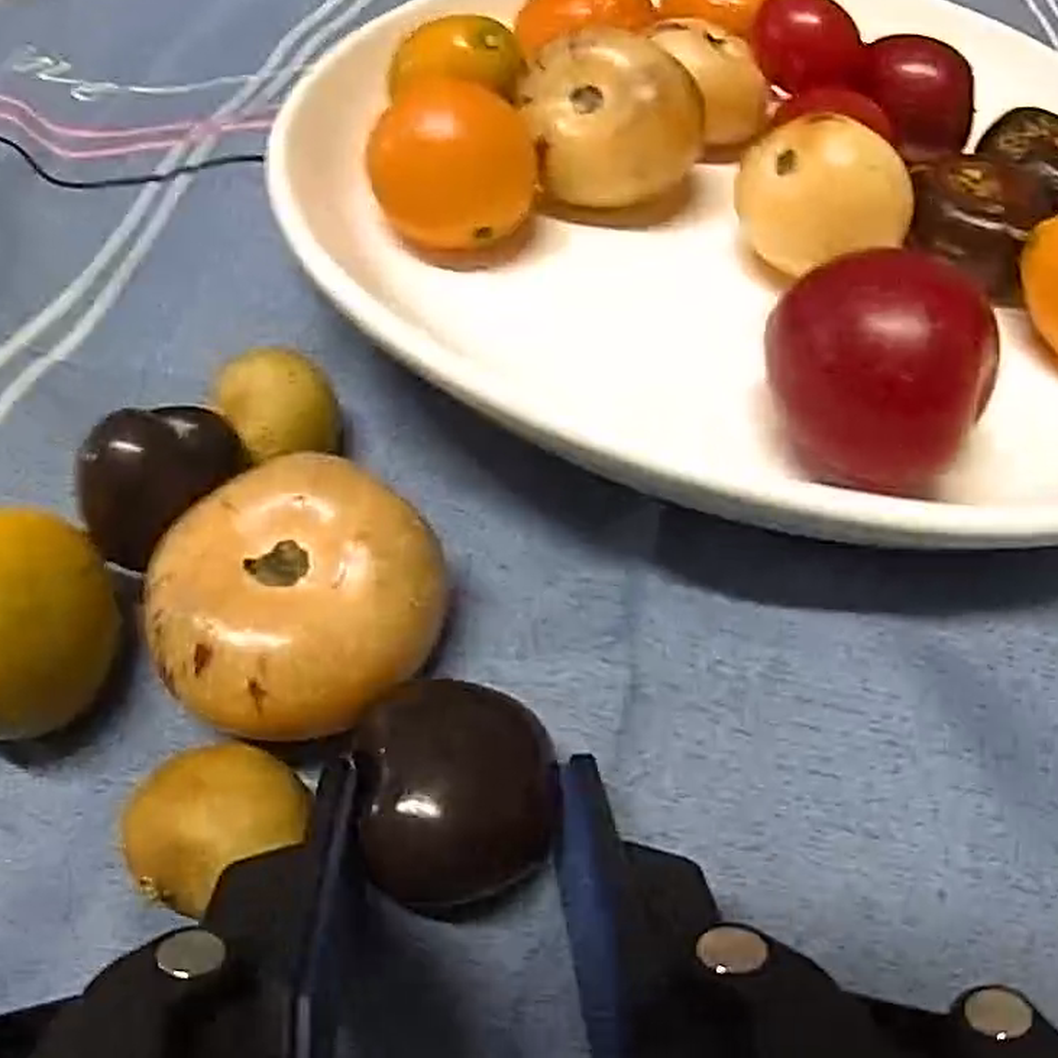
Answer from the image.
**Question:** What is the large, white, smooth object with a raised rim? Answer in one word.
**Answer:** Plate

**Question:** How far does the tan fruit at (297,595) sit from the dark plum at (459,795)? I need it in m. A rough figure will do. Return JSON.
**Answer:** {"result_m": 0.04}

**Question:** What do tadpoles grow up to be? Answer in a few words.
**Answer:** Frogs or toads

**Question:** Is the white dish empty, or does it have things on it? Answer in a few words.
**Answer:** It has things on it

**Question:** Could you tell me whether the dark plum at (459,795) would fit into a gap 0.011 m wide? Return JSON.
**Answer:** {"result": false}

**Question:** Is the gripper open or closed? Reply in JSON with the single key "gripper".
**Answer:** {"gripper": "open"}

